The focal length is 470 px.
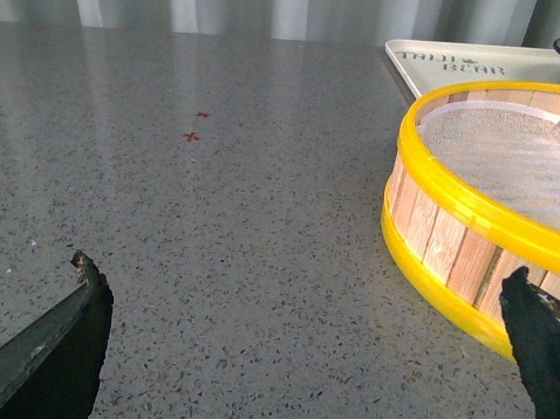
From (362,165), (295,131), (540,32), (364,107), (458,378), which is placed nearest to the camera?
(458,378)

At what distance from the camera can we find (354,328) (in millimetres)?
230

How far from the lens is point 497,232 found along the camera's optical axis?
204 millimetres

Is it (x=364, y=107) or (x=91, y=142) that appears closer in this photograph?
(x=91, y=142)

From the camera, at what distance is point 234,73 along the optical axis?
53.8 cm

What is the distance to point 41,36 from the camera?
62.3 centimetres

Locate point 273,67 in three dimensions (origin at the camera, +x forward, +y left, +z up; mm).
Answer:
(564, 8, 173)

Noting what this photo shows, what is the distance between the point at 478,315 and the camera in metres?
0.226

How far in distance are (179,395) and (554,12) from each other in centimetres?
74.8

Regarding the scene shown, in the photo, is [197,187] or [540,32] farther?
[540,32]

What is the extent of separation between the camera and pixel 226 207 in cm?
30.8

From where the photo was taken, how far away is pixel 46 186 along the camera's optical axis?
0.314 m

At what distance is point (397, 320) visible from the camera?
237 millimetres

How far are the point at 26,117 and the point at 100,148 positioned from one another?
0.097m

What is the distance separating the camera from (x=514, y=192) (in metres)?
0.293

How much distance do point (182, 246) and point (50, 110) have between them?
0.241 metres

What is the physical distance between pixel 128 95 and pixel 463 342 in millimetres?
379

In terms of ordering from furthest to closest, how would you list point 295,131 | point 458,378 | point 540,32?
1. point 540,32
2. point 295,131
3. point 458,378

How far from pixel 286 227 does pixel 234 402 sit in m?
0.124

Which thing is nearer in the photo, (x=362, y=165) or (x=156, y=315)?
(x=156, y=315)

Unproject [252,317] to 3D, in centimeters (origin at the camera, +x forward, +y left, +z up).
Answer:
(23.1, 1.4, -5.3)

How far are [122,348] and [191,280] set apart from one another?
0.172 feet

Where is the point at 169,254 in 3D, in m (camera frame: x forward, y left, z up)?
(0.265, 0.063, -0.026)
